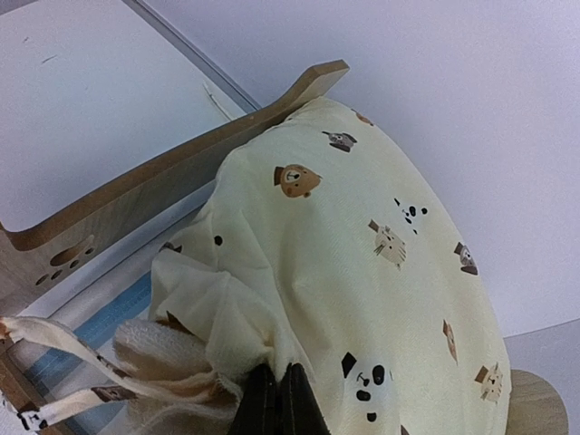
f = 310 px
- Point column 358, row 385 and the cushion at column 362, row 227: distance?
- 92 millimetres
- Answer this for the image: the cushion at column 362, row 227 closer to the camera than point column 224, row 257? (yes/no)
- no
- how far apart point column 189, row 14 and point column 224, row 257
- 489 millimetres
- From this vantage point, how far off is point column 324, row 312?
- 137 millimetres
